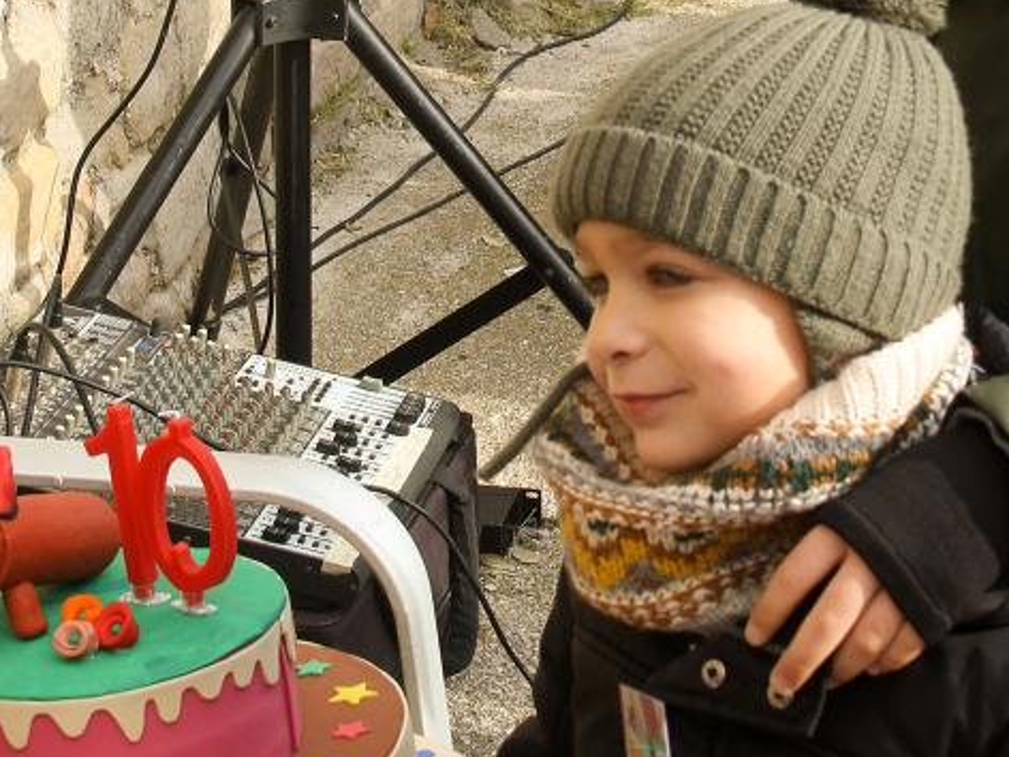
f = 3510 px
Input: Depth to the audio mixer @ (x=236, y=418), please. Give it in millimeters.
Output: 2855 mm
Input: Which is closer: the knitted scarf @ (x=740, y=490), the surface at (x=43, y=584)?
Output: the knitted scarf @ (x=740, y=490)
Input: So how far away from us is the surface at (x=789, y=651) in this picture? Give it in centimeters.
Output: 176.6 cm
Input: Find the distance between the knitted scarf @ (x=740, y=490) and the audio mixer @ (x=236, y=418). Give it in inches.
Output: 44.4 in
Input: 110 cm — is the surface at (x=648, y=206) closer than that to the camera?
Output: no
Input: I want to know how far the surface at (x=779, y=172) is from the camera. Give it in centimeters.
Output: 179.6 cm
